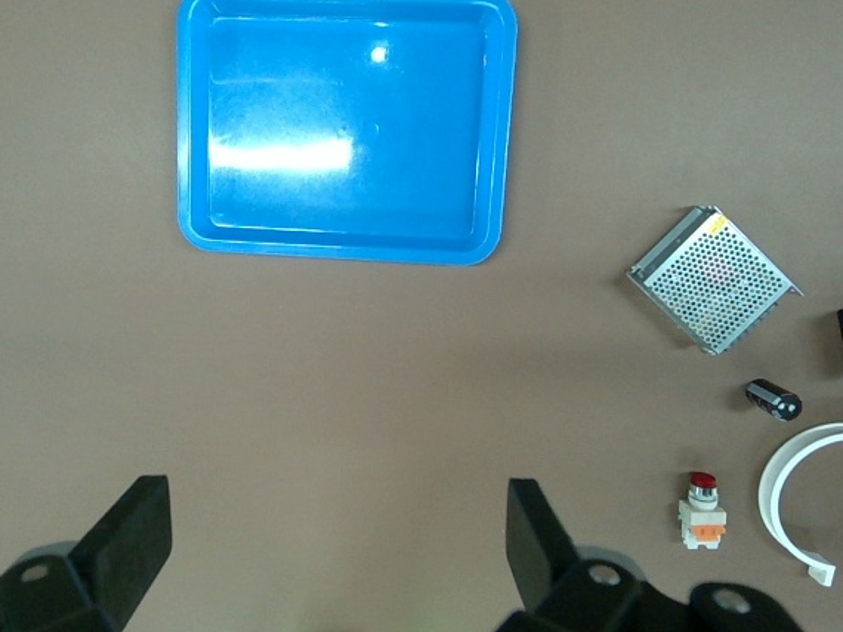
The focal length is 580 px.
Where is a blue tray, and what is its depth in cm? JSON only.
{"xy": [345, 110], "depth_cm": 59.1}
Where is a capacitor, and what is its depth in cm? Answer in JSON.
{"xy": [765, 394], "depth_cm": 58.0}
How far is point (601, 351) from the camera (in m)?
0.61
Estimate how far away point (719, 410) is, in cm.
61.8
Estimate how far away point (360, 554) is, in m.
0.68
